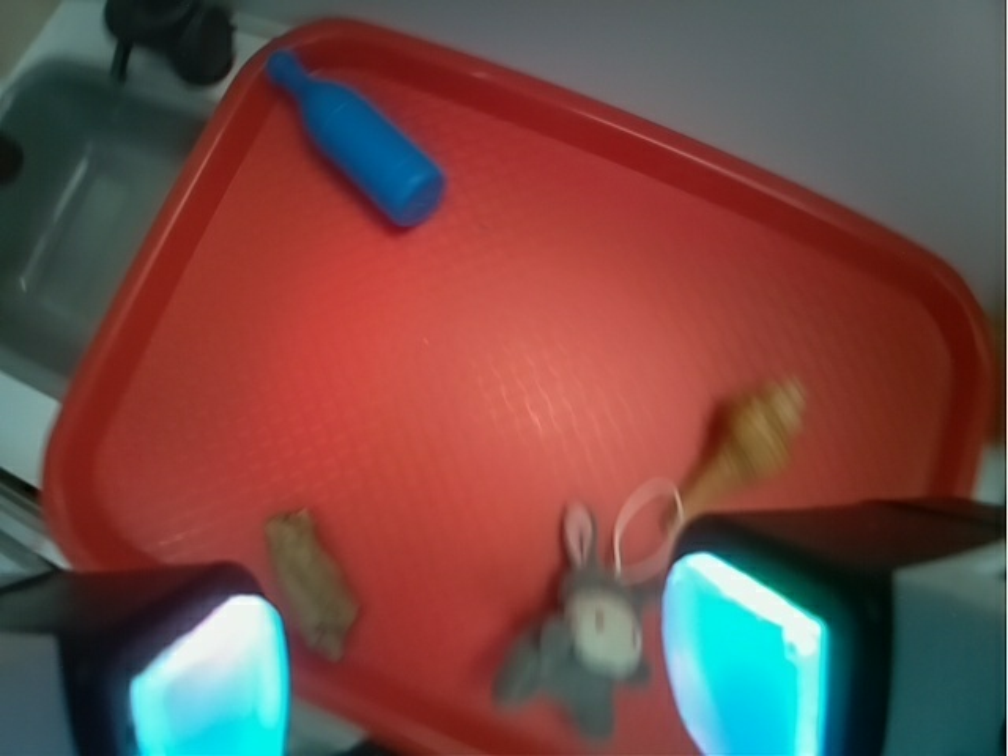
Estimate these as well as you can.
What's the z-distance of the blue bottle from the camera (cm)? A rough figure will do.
approximately 23cm
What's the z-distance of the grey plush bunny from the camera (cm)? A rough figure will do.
approximately 20cm
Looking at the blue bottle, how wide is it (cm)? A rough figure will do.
approximately 3cm
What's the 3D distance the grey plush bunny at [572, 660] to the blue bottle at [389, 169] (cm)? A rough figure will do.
approximately 22cm
